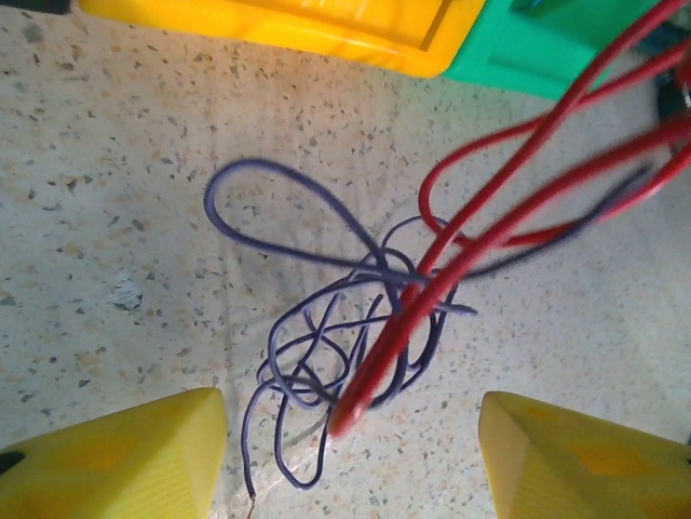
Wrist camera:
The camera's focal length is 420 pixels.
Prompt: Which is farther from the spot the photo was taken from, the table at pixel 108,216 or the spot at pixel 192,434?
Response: table at pixel 108,216

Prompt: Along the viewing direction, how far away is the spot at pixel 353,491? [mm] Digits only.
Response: 154

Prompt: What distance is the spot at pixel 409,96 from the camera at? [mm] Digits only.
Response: 191

